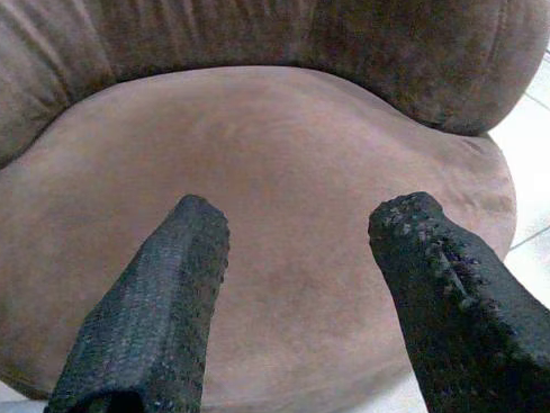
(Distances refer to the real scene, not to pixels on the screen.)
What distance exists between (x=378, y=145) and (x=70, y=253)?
0.412 meters

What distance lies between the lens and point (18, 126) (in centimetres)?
60.5

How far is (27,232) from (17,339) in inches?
4.81

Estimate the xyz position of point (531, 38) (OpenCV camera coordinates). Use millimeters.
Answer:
(319, -209, 557)

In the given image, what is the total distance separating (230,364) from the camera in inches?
17.43

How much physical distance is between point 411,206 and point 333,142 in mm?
525

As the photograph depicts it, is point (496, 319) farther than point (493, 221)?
No

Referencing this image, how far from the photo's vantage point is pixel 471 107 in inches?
24.68

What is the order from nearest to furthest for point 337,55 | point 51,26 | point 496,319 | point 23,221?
point 496,319 < point 23,221 < point 51,26 < point 337,55

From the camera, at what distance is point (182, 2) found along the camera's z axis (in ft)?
2.215

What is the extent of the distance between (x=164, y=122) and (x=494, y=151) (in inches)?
19.09

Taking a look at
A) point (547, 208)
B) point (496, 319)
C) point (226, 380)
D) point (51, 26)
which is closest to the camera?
point (496, 319)

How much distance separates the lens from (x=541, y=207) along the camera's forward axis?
110.6 cm

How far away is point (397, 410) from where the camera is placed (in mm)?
796

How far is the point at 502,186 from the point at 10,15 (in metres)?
0.690

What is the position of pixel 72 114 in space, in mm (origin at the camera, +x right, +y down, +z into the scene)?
(-310, -141, 672)

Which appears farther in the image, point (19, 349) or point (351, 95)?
point (351, 95)

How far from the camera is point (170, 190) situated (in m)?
0.535

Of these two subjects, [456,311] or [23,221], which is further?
[23,221]

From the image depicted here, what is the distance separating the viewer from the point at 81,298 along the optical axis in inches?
18.04

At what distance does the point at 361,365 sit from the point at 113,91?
21.47 inches

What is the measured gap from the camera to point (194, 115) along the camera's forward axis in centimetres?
64.1

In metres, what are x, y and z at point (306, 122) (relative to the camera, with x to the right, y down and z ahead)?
(0.044, -0.121, 0.641)
